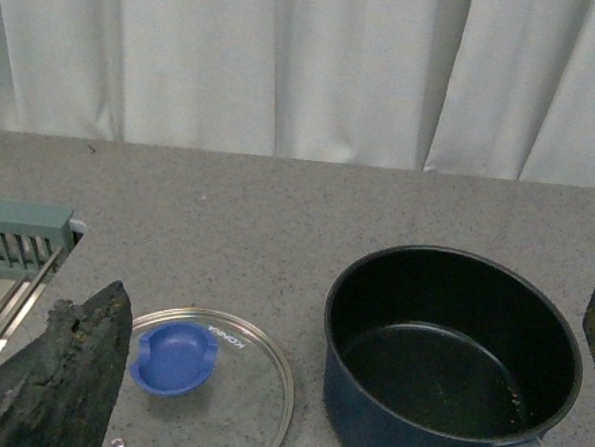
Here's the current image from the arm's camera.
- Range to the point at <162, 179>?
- 65.0 centimetres
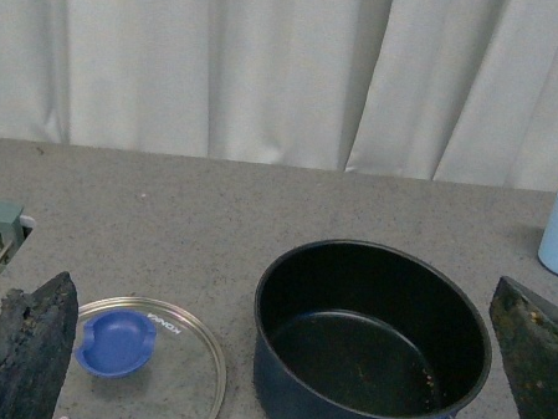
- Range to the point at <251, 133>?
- 68.9 centimetres
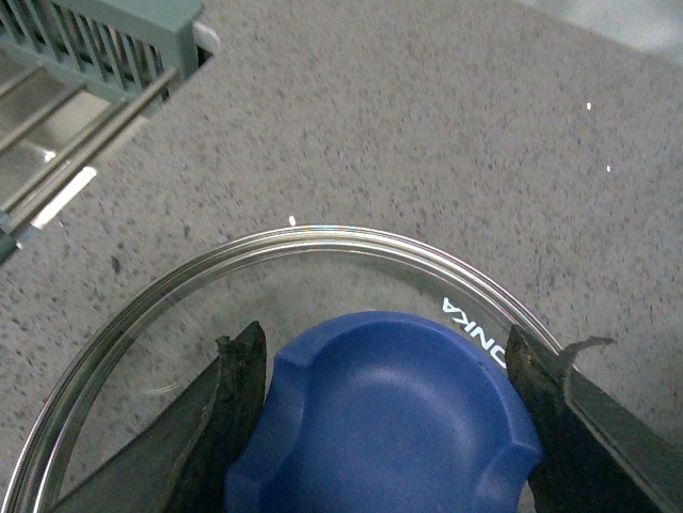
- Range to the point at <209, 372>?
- 7.9 centimetres
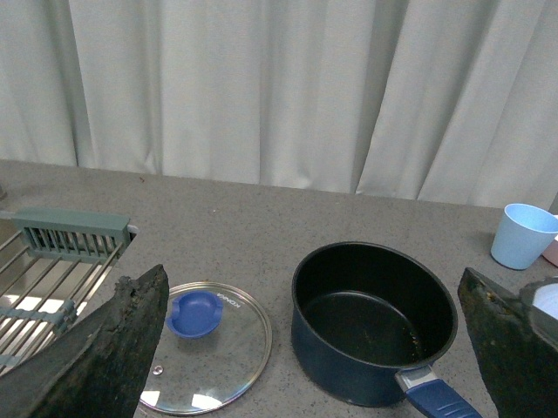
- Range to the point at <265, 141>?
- 67.3 centimetres
